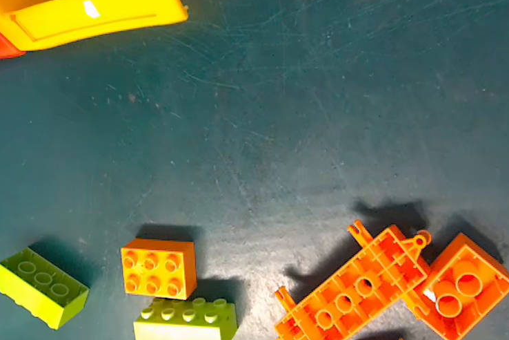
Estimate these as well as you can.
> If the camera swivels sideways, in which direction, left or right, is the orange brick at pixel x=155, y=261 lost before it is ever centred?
right
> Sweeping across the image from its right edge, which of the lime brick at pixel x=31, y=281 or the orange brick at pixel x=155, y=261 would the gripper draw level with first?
the orange brick
